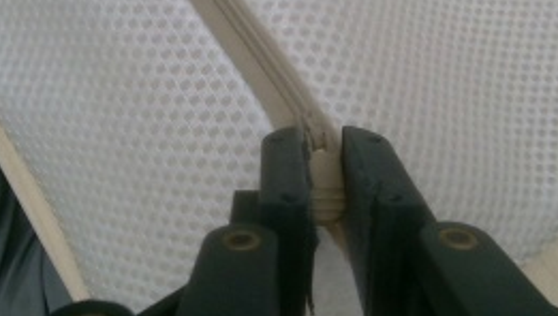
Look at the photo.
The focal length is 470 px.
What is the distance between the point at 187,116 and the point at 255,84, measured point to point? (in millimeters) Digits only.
18

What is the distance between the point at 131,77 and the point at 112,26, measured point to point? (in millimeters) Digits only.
15

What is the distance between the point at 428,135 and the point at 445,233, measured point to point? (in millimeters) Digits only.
70

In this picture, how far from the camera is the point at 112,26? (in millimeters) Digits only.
117

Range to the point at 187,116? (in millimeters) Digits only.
108

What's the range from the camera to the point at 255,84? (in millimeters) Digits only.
110

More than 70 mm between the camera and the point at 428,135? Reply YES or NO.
YES

